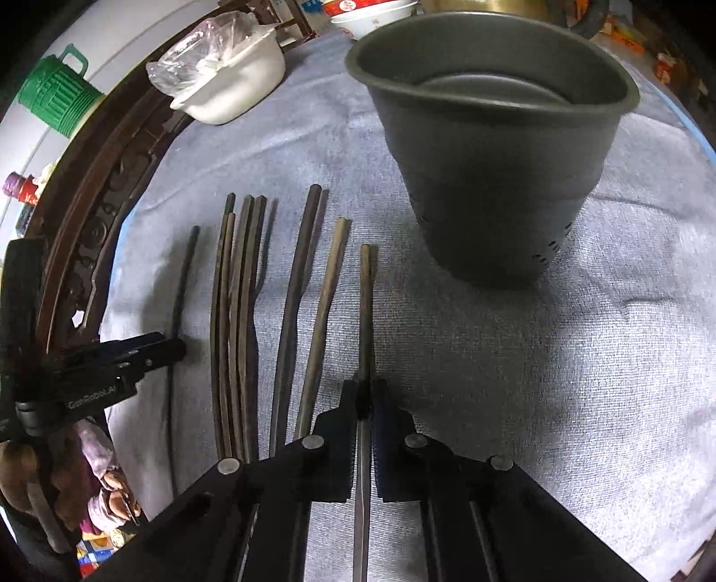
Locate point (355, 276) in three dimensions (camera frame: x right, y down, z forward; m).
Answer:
(-0.003, -0.020, 0.142)

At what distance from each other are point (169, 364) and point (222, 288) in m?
0.077

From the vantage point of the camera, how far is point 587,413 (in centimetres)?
8.5

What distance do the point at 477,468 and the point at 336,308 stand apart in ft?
0.329

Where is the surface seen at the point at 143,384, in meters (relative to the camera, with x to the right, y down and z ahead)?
(-0.208, 0.066, 0.195)

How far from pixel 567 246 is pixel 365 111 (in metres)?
0.182

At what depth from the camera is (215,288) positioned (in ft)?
0.557

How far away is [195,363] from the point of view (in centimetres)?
17.1

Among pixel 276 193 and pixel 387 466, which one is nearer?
pixel 387 466

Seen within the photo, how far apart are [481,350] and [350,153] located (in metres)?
0.154

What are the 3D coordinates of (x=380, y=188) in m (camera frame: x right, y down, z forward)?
(0.011, -0.076, 0.152)

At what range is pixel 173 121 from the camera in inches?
13.90

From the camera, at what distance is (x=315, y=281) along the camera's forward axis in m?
0.149

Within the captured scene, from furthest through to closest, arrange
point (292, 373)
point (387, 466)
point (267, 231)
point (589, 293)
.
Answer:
point (267, 231)
point (292, 373)
point (589, 293)
point (387, 466)

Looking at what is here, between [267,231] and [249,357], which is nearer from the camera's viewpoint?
[249,357]

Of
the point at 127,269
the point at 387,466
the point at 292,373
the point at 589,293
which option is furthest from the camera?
the point at 127,269

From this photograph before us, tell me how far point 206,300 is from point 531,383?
8.27 inches

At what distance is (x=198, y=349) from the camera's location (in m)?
0.173

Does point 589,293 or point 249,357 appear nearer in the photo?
point 589,293

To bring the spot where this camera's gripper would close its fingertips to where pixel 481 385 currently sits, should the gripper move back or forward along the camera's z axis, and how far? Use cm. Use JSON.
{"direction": "back", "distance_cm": 2.2}

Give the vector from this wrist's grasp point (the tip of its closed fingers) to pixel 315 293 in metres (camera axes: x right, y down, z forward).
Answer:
(-0.026, -0.048, 0.018)

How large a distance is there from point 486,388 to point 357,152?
167 millimetres

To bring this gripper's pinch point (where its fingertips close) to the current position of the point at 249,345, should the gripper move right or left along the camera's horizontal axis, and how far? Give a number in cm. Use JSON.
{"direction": "left", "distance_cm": 6.7}

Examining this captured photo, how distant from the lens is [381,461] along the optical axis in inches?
2.81

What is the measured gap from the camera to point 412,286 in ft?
0.426

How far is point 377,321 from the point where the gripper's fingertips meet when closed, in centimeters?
3.5

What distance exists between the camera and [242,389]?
14.7 centimetres
